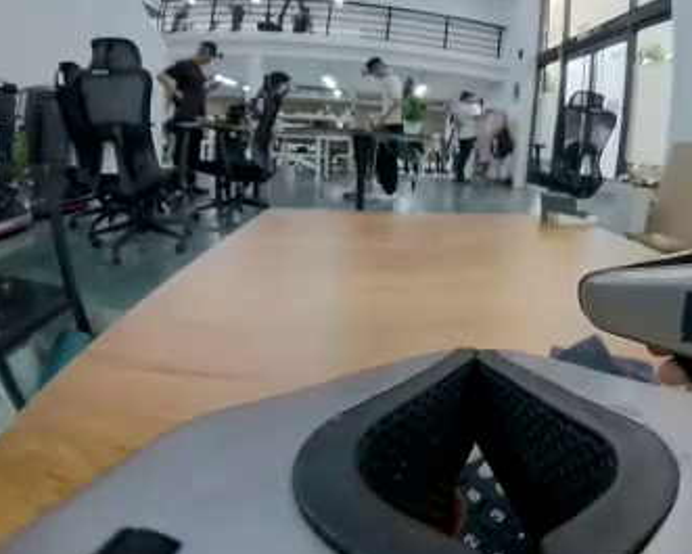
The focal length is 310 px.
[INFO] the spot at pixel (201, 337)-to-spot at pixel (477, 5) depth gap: 429 centimetres
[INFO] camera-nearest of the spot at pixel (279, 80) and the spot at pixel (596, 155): The spot at pixel (596, 155)
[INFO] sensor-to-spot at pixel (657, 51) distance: 173 centimetres
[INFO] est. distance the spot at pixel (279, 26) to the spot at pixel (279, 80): 475 centimetres
